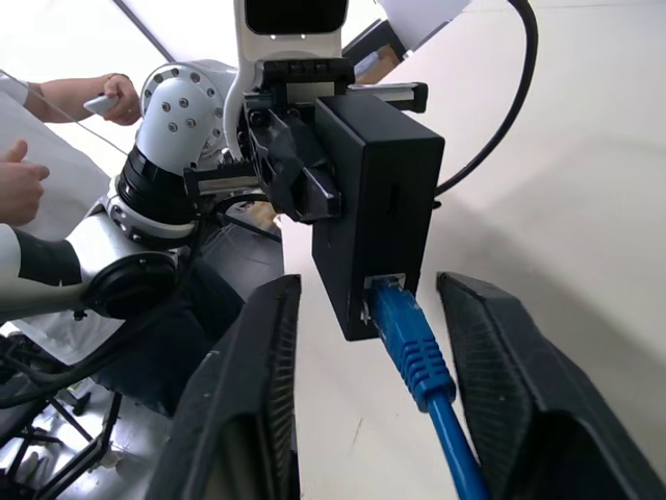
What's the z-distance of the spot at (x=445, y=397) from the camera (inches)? approximately 3in
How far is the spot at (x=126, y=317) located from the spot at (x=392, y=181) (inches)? approximately 10in
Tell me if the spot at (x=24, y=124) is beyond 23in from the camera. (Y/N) Y
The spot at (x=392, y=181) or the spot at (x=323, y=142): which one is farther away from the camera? the spot at (x=323, y=142)
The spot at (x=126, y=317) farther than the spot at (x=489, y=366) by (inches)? approximately 9in
